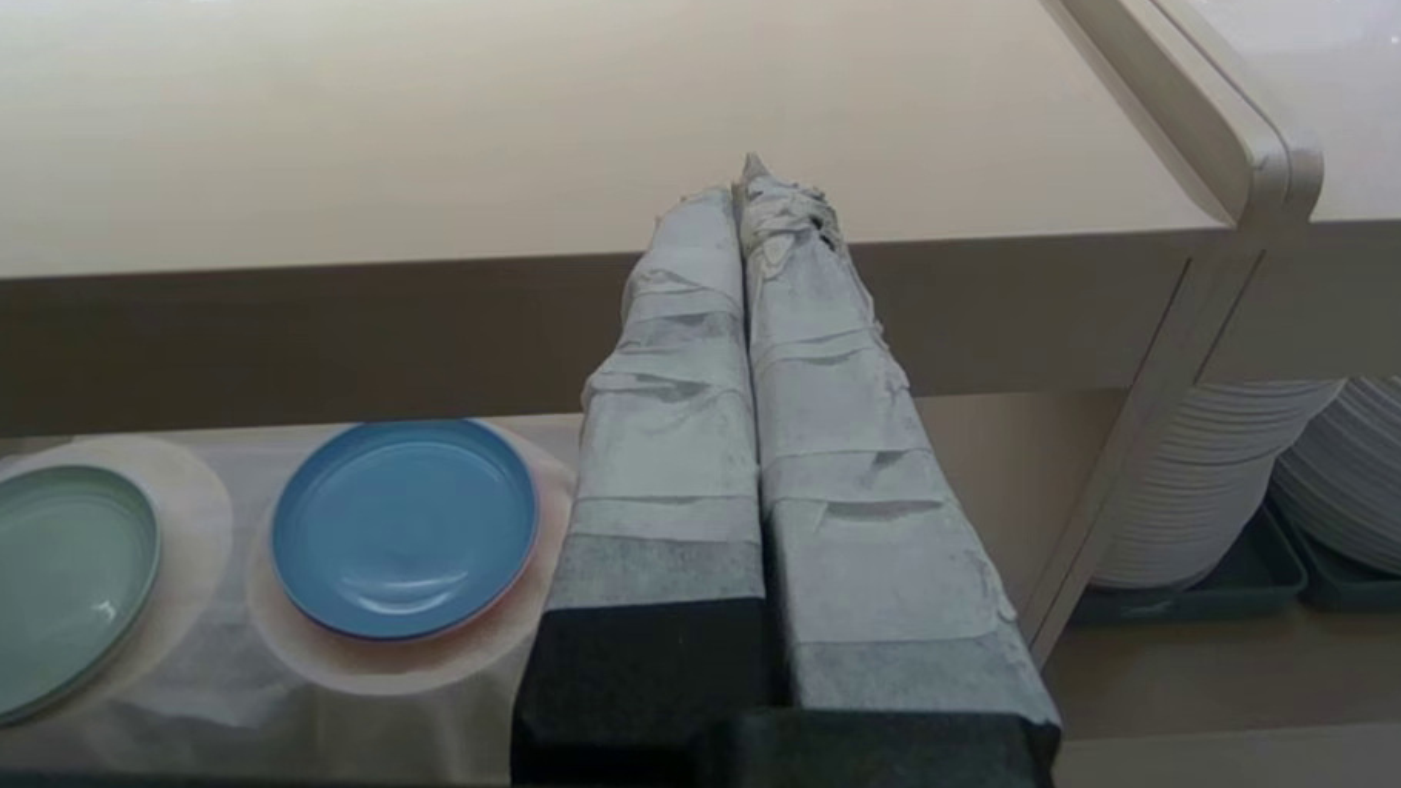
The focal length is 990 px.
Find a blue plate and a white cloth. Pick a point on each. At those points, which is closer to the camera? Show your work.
Blue plate: at (402, 528), depth ≈ 73.7 cm
White cloth: at (239, 694), depth ≈ 66.3 cm
Compare the depths: 66.3 < 73.7
Closer to the camera: white cloth
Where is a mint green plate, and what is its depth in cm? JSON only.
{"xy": [19, 582], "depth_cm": 70.4}
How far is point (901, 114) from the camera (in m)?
0.424
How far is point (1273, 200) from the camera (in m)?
0.365
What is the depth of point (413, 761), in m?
0.649
